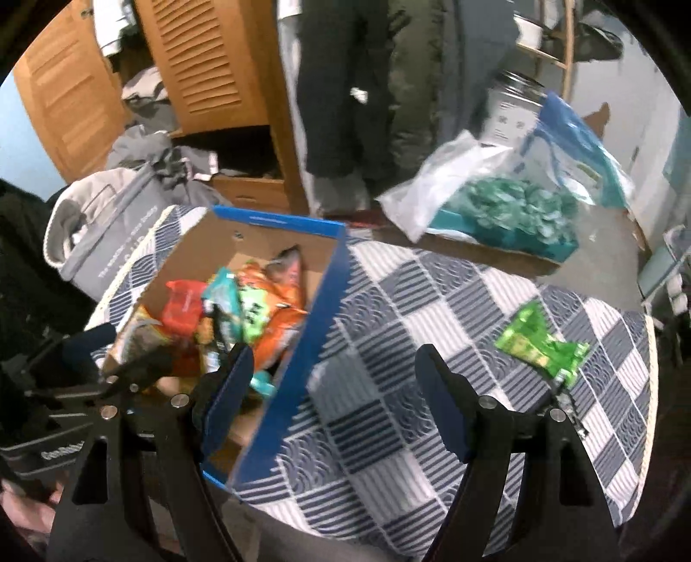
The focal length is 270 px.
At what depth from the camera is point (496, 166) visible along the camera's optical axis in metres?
0.490

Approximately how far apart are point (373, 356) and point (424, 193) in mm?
324

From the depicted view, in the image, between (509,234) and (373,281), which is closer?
(373,281)

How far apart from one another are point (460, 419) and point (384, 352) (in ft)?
0.835

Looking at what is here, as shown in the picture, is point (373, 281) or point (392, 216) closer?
point (373, 281)

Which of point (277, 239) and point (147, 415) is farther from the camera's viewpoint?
point (277, 239)

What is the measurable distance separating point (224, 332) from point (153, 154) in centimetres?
81.5

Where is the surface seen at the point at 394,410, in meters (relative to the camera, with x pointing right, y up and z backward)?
(0.070, -0.152, -0.278)

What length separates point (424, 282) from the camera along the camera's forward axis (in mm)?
364

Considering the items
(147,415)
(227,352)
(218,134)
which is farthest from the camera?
(218,134)

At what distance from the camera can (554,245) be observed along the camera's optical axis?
405 mm

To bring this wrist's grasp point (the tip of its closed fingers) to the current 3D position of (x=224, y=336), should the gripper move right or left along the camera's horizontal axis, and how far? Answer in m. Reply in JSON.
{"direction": "left", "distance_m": 0.099}

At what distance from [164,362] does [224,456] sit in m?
0.207

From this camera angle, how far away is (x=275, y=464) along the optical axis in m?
0.256

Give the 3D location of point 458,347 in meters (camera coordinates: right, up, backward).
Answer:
(0.163, -0.089, -0.317)

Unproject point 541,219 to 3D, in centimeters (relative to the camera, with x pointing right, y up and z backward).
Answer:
(37.3, 10.9, -36.4)

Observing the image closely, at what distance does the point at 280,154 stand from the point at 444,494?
0.855 m

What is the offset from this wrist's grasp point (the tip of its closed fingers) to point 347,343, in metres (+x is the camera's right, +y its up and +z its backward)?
(0.016, -0.044, -0.207)

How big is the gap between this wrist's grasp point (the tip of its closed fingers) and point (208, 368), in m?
0.156

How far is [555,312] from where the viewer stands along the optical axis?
30.8cm

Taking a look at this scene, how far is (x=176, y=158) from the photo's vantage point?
0.795 metres

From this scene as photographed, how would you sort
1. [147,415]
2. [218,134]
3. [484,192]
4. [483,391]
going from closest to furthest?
[147,415] < [483,391] < [484,192] < [218,134]

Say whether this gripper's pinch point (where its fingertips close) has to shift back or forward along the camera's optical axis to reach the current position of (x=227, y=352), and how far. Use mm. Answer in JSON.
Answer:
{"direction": "forward", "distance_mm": 87}

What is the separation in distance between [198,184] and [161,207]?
37.9 cm

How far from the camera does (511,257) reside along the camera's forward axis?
47.0 centimetres

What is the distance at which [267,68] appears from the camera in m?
0.523

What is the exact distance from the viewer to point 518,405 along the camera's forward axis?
0.264 m
